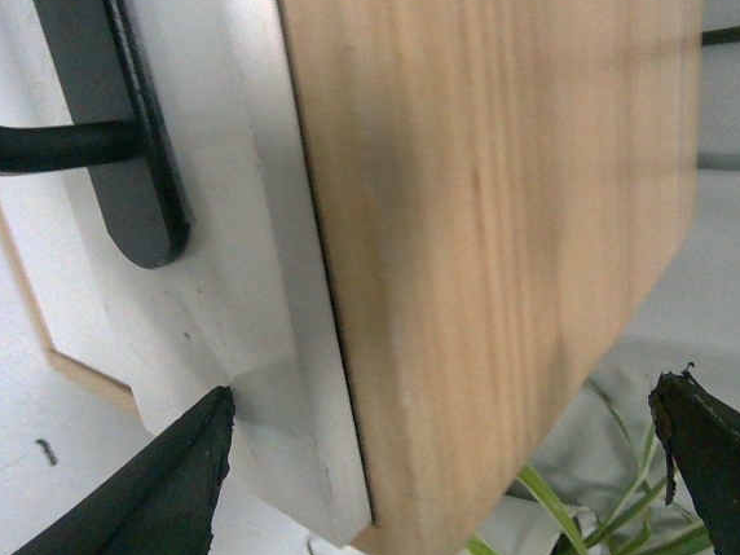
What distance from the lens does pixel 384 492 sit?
0.089m

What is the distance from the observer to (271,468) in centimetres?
10.1

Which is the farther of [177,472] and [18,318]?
[18,318]

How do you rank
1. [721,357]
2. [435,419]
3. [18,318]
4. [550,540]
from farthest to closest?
[550,540]
[721,357]
[18,318]
[435,419]

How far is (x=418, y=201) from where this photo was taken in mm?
79

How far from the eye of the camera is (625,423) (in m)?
0.394

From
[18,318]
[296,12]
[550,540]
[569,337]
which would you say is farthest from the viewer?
[550,540]

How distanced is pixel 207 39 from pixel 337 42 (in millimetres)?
18

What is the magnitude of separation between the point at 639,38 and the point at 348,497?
0.168 m

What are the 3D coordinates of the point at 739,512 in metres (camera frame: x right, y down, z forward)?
(0.058, 0.037, 0.079)

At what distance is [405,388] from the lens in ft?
0.265

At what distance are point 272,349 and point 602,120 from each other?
0.115 metres

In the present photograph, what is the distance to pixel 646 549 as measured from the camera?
40.5 cm

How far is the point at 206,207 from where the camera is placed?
3.27 inches

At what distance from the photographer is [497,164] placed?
9.8 cm

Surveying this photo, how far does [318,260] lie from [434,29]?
0.130 ft

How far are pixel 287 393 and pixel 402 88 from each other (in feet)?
0.169

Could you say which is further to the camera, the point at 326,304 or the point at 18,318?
the point at 18,318

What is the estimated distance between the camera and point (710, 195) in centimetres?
30.4

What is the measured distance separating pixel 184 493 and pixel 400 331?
4.2 centimetres

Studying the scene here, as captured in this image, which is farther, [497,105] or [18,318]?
[18,318]

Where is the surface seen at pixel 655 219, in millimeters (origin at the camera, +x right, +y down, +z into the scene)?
(115, -24, 204)

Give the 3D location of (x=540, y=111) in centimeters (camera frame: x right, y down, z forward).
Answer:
(3.7, -3.6, 11.0)
